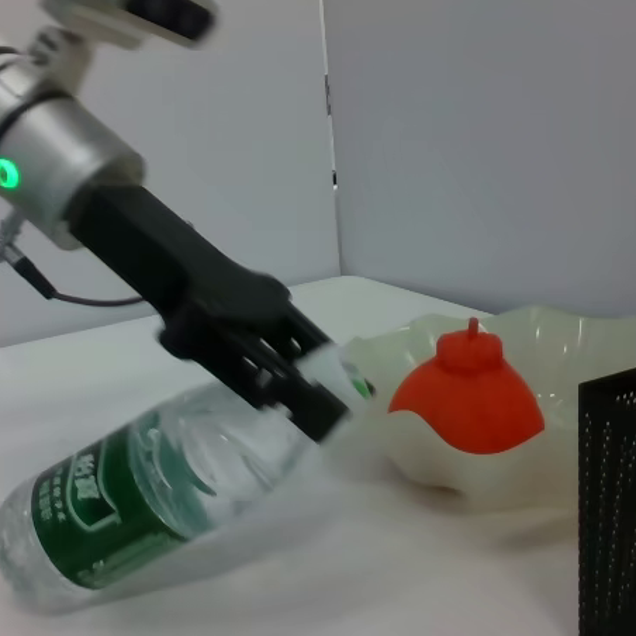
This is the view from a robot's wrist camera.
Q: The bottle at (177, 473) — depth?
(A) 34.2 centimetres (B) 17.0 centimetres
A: (A) 34.2 centimetres
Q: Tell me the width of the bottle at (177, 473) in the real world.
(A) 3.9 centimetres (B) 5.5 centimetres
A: (B) 5.5 centimetres
